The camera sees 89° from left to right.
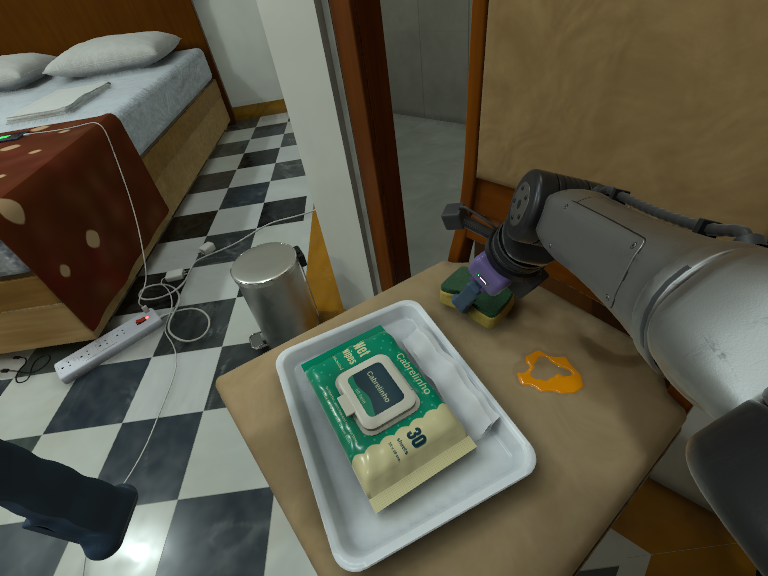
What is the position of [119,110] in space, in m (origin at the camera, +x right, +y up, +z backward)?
(-1.044, 0.700, -1.555)

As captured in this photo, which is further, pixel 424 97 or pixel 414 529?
pixel 424 97

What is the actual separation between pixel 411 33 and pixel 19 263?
6.671ft

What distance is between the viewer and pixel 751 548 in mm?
77

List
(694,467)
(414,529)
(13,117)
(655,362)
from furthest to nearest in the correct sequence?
(13,117)
(414,529)
(655,362)
(694,467)

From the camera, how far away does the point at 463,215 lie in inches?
18.04

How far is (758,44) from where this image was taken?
0.952 feet

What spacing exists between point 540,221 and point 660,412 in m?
0.275

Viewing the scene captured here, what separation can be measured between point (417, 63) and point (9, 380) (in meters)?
2.275

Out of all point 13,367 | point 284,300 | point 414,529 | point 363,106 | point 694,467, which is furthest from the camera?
point 13,367

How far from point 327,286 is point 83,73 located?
1.973 meters

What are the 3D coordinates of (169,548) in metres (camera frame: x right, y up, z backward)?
(-0.437, -0.530, -0.802)

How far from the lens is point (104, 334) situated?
51.75 inches

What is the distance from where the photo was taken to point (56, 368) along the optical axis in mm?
1181

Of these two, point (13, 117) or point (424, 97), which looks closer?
point (13, 117)

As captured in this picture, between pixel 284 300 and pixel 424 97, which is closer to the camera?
pixel 284 300

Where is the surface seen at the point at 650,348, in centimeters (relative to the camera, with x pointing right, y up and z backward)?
(11.4, -2.6, -16.9)

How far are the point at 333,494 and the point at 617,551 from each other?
60.9 centimetres

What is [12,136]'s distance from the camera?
140.0 centimetres

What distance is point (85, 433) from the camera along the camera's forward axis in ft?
3.394

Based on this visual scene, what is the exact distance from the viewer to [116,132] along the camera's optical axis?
1467mm

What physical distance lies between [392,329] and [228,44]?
275.7 centimetres

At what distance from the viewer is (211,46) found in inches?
100.16
